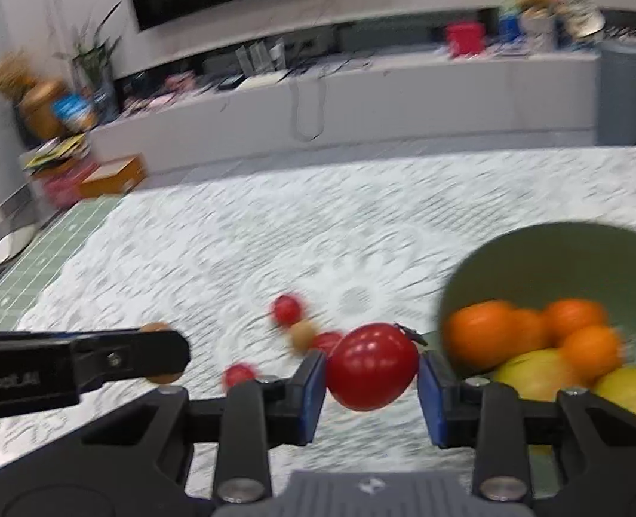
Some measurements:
Camera-wise, the green bowl at pixel (589, 259) or the red tomato at pixel (372, 374), which is closer?
Answer:
The red tomato is closer to the camera.
Looking at this photo, would you say pixel (418, 285) is nearer to the camera than pixel (571, 83)? Yes or no?
Answer:
yes
What's the difference between how far pixel (122, 176) is and how far pixel (388, 288) is from the camera?
Answer:
Close to 157.5 centimeters.
Next: pixel (137, 449) or pixel (114, 248), which is closer to the camera?
Answer:
The closer one is pixel (137, 449).
distance from the red tomato at pixel (372, 374) to the green bowl at pixel (589, 259)?
Answer:
Straight line: 24.0 centimeters.
Measure the straight-line distance from pixel (122, 176) to pixel (114, 248).
Answer:
Roughly 156.3 centimeters.
Give the depth of pixel (144, 387) relative to the camera.
Answer:
It's 36.4 centimeters away.
